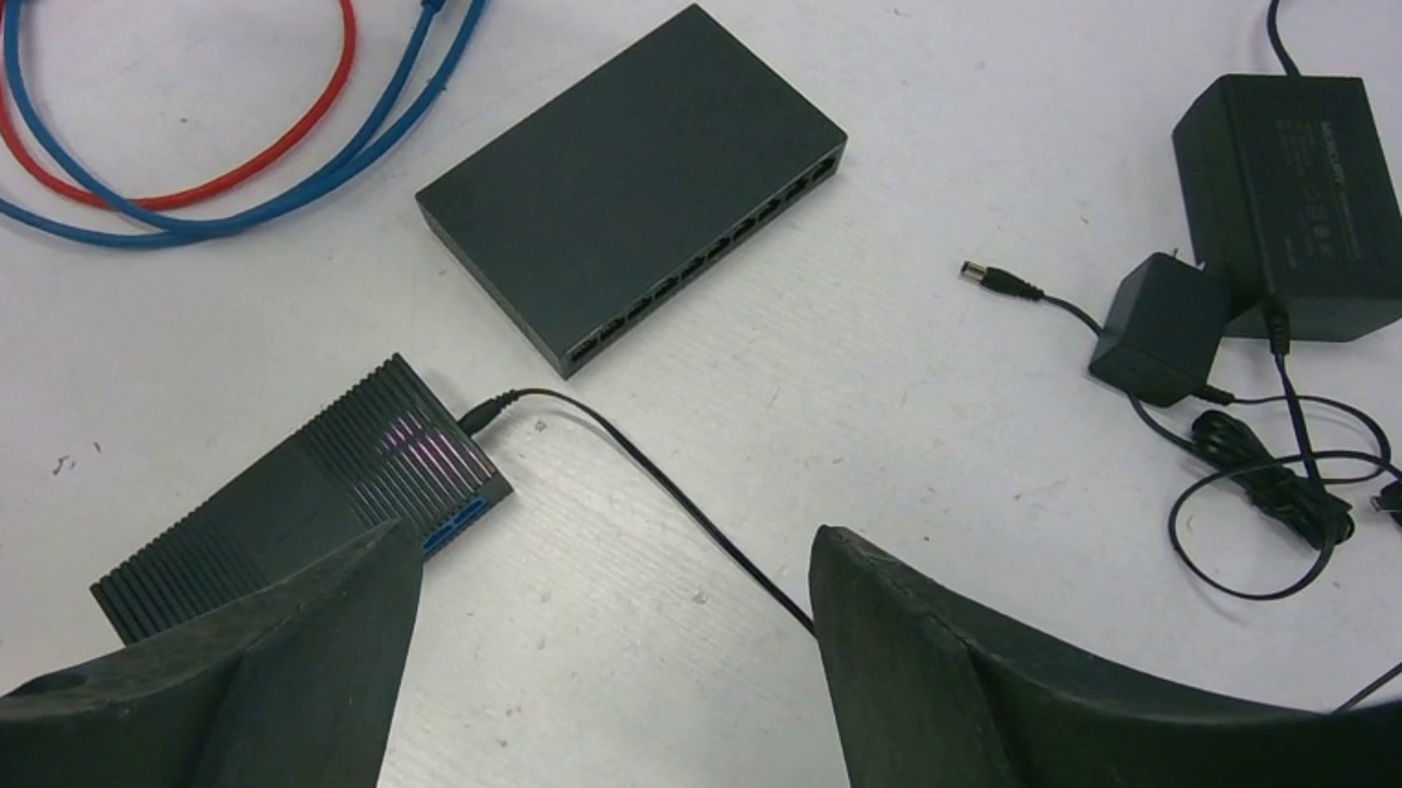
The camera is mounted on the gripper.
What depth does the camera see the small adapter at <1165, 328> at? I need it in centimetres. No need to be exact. Roughly 30cm.
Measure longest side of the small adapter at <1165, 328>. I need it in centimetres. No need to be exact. Roughly 6cm.
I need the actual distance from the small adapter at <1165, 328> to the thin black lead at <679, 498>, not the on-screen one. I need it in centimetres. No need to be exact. Roughly 20cm.
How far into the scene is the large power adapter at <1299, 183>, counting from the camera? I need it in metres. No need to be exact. Roughly 0.31m.
